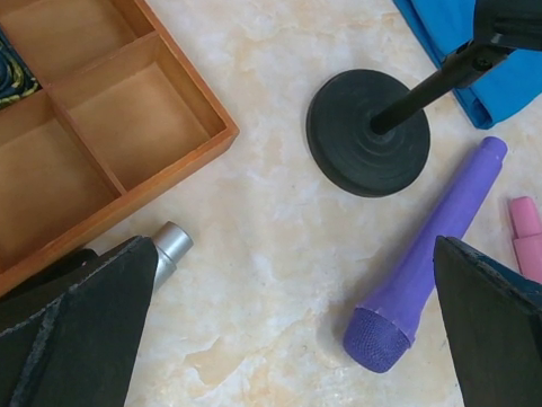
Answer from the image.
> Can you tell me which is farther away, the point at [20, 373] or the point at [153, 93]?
point at [153, 93]
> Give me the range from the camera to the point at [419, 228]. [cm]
41.7
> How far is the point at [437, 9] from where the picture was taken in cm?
44.0
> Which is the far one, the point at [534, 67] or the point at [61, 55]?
point at [534, 67]
